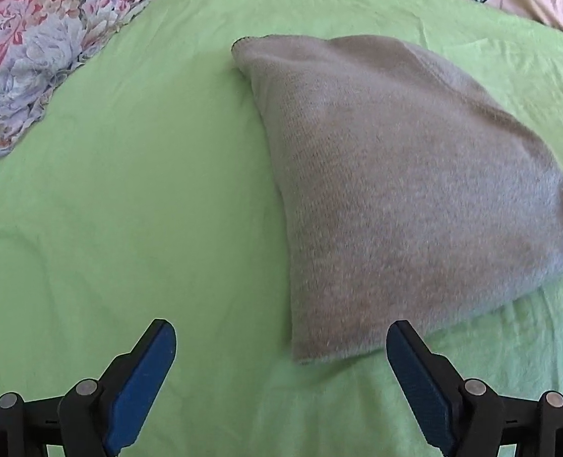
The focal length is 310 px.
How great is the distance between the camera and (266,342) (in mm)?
176

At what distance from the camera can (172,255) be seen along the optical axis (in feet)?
0.698

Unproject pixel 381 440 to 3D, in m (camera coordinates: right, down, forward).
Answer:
(0.058, 0.121, 0.142)

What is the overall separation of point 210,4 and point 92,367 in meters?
0.545

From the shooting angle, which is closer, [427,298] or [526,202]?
[427,298]

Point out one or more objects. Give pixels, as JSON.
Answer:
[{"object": "floral cloth", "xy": [18, 52]}]

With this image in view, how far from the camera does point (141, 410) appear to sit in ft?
0.236

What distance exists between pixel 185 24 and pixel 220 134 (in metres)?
0.281

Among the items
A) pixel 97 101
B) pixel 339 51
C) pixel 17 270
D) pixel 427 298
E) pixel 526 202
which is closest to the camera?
pixel 427 298

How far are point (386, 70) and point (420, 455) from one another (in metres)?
0.292

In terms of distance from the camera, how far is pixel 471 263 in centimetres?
15.3

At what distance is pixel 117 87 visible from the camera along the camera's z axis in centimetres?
33.6

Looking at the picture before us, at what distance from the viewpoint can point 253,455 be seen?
139 millimetres

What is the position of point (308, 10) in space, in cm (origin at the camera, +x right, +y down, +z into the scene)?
(4.2, -34.2, 39.9)

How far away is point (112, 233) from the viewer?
0.225 m

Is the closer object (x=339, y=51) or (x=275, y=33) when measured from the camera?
(x=339, y=51)

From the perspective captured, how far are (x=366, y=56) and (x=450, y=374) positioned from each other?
27.9 centimetres

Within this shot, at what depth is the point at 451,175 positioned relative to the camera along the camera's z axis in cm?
17.2
